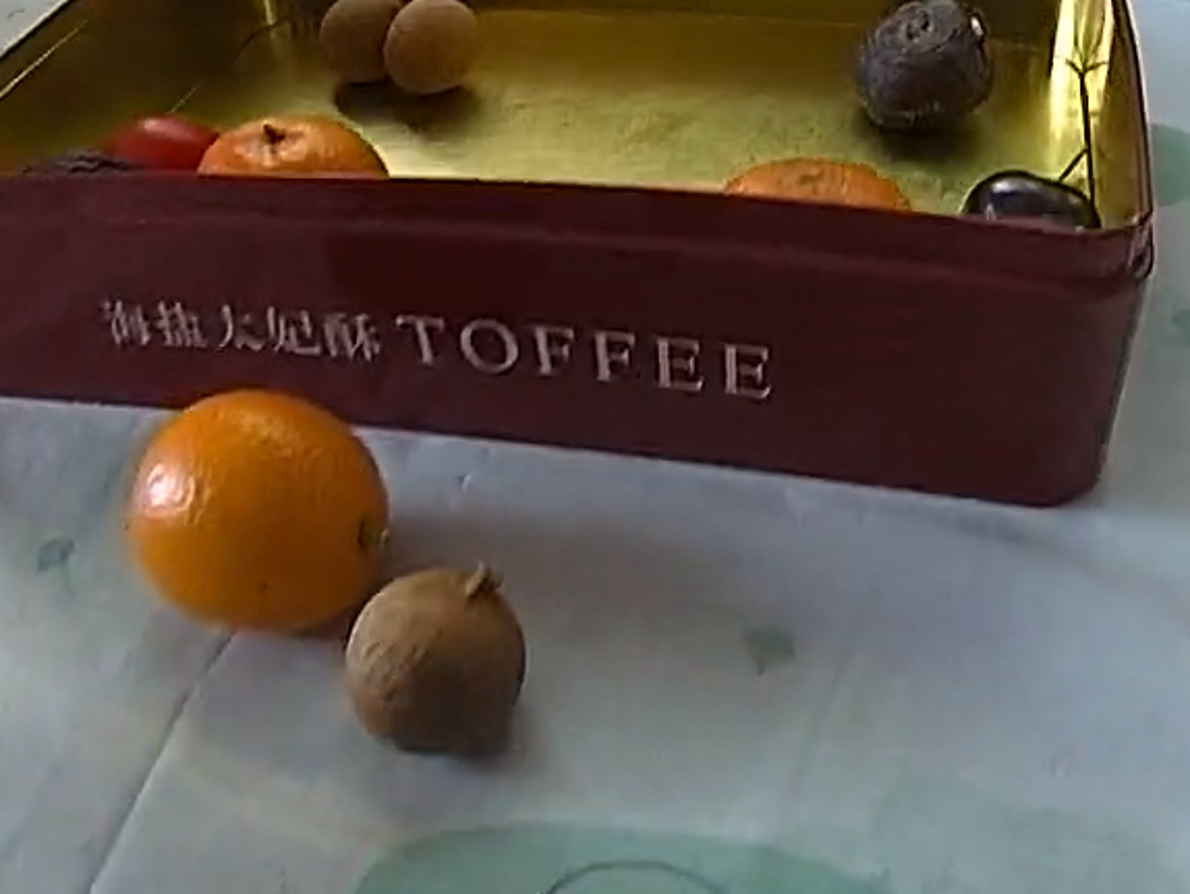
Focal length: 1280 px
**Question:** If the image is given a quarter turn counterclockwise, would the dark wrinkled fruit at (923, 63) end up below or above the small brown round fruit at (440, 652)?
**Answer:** above

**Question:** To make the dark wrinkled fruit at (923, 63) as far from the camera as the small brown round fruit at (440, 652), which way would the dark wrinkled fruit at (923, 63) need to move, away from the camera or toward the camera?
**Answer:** toward the camera

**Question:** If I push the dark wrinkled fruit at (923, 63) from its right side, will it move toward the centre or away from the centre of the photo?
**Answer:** toward the centre

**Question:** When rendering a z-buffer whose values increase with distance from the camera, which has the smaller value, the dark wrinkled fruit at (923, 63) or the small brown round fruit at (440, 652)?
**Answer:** the small brown round fruit

